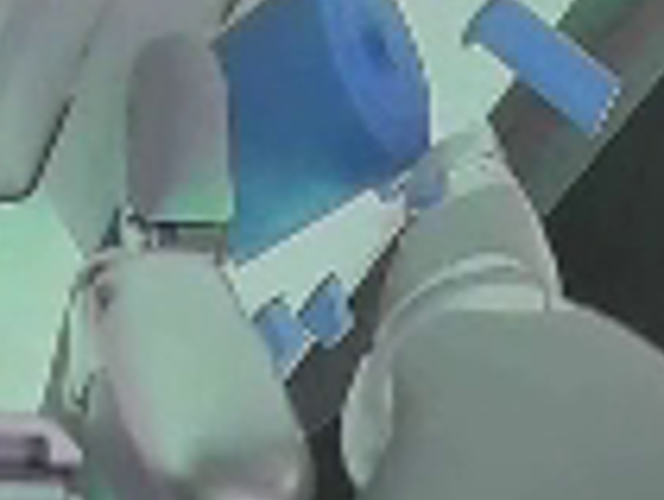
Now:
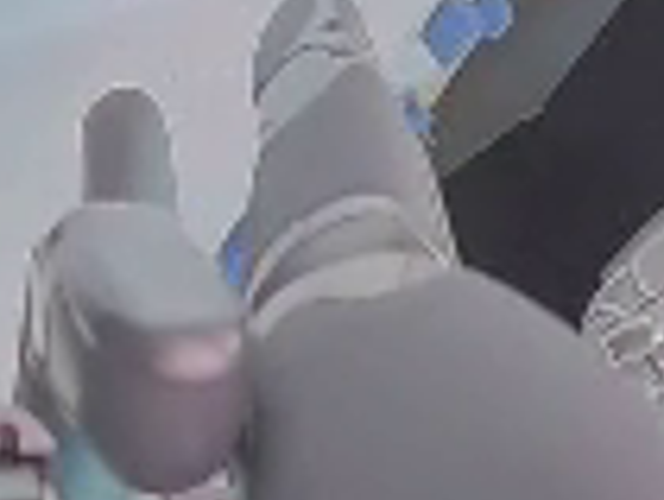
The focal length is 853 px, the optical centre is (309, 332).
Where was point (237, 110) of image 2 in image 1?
out of view
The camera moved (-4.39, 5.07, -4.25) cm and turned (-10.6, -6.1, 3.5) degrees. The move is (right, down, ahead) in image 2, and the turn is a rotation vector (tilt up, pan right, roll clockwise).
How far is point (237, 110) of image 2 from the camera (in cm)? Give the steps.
Same point in image 1: out of view, so can't triangulate
Depth ≈ 28.3 cm
